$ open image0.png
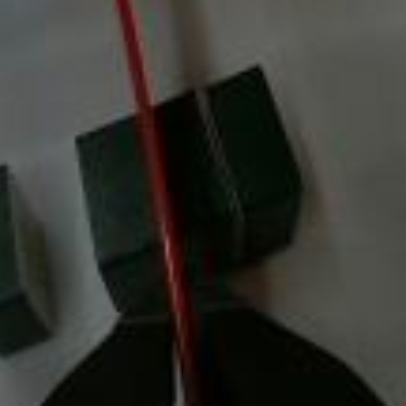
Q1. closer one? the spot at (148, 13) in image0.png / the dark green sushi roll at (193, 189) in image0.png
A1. the dark green sushi roll at (193, 189) in image0.png

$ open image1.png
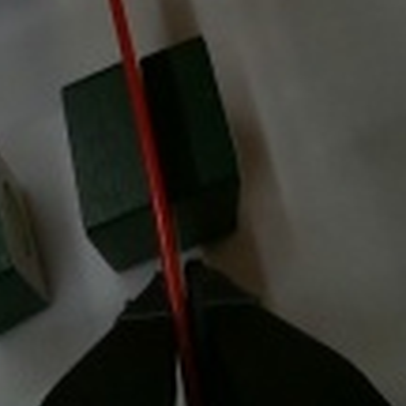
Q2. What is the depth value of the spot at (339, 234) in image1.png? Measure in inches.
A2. 6.5 in

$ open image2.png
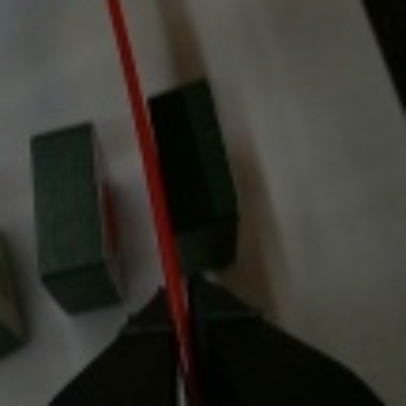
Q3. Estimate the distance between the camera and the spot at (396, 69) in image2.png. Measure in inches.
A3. 7.5 in

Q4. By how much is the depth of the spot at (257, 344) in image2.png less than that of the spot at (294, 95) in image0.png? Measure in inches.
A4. 3.9 in

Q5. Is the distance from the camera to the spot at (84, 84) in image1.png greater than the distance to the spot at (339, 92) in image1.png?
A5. no

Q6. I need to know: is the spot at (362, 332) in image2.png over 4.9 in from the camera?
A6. yes

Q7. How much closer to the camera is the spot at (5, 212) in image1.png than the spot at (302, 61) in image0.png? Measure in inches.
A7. 2.2 in

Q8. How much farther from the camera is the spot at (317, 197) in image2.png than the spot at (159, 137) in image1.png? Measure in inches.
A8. 1.5 in

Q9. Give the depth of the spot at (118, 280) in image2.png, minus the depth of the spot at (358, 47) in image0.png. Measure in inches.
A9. -1.5 in

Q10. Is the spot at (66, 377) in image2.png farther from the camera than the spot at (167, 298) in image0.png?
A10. yes

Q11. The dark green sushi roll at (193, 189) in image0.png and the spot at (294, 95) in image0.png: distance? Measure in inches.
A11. 2.4 in

